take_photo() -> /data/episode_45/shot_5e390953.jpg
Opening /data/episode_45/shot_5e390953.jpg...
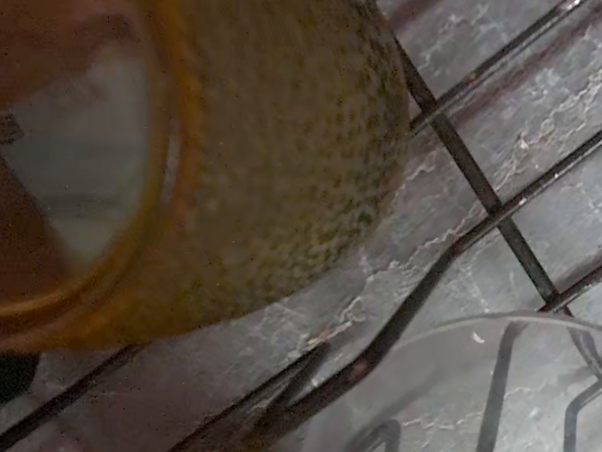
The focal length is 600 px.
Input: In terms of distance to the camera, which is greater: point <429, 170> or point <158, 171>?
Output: point <429, 170>
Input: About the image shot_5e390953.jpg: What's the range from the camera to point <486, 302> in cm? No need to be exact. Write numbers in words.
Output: sixteen centimetres
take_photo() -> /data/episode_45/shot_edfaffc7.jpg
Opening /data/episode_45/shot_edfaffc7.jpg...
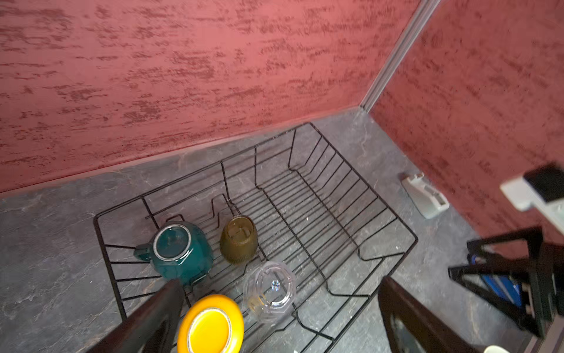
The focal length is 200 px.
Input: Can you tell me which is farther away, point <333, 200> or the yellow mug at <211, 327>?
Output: point <333, 200>
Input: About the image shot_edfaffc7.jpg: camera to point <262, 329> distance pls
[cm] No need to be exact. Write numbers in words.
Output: thirty-five centimetres
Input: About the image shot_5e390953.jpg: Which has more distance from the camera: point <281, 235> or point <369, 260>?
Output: point <369, 260>
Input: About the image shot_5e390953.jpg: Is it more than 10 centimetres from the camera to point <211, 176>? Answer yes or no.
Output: no
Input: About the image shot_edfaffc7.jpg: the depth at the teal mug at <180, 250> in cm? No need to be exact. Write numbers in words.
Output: twenty-seven centimetres
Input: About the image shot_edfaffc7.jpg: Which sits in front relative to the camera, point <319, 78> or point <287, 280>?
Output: point <287, 280>
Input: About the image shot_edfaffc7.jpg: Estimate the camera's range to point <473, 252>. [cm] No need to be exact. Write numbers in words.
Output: thirty centimetres
